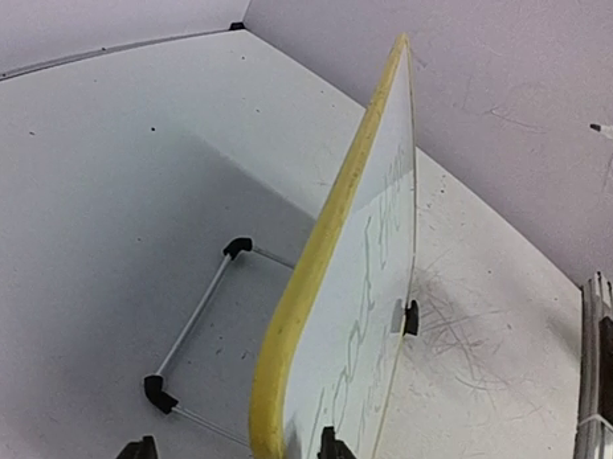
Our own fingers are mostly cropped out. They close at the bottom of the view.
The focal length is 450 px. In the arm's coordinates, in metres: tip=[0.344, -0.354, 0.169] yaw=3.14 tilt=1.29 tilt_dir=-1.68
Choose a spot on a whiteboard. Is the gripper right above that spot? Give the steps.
Whiteboard: at (326, 364)
Spot straight below the gripper: (242, 458)
Error right in the picture ~ 0.018 m
Error up in the picture ~ 0.023 m
Picture right, in the arm's axes = (cos(yaw), sin(yaw)) = (cos(3.14), sin(3.14)) = (-1.000, 0.002)
Picture up, in the arm's axes = (-sin(yaw), cos(yaw)) = (-0.002, -1.000)
Move = error right * picture right + error up * picture up = 0.018 * (-1.000, 0.002) + 0.023 * (-0.002, -1.000) = (-0.018, -0.023) m
Target = tip + move = (0.344, -0.354) + (-0.018, -0.023) = (0.326, -0.377) m
Distance to move = sqrt((-0.018)**2 + (-0.023)**2) = 0.029 m
Lined up (within 0.02 m)? 0.029 >= 0.02, so no
